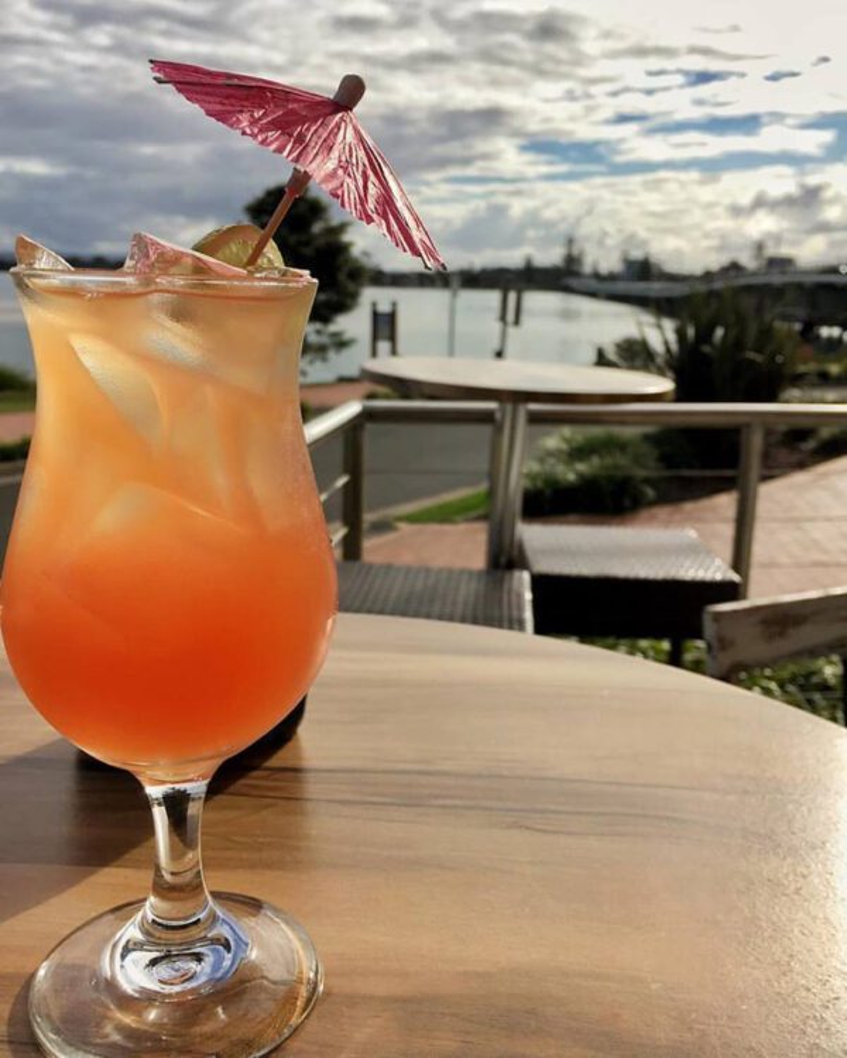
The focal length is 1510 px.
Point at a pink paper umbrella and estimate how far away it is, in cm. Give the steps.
Pixel: (311, 148)
Opposite edges: (153, 61), (443, 264)
Span in pixels = √((443 − 153)² + (264 − 61)²) = 354 px
Real span ≈ 9.2 cm
Distance = focal length × real span / span in pixels = 1510 × 9.2 / 354 = 39.2 cm
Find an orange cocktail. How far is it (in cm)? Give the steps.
Pixel: (168, 515)
Opposite edges: (164, 777), (168, 278)
Span in pixels = √((168 − 164)² + (777 − 278)²) = 499 px
Real span ≈ 13.1 cm
Distance = focal length × real span / span in pixels = 1510 × 13.1 / 499 = 39.6 cm
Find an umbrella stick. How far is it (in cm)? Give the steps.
Pixel: (301, 175)
Opposite edges: (247, 267), (357, 76)
Span in pixels = √((357 − 247)² + (267 − 76)²) = 220 px
Real span ≈ 5.9 cm
Distance = focal length × real span / span in pixels = 1510 × 5.9 / 220 = 40.5 cm
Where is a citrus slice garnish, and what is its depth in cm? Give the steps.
Pixel: (239, 247)
Opposite edges: (201, 239), (284, 261)
Span in pixels = √((284 − 201)² + (261 − 239)²) = 86 px
Real span ≈ 2.4 cm
Distance = focal length × real span / span in pixels = 1510 × 2.4 / 86 = 42.1 cm
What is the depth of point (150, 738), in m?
0.388
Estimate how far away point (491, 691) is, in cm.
56.3
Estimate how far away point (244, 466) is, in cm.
40.3
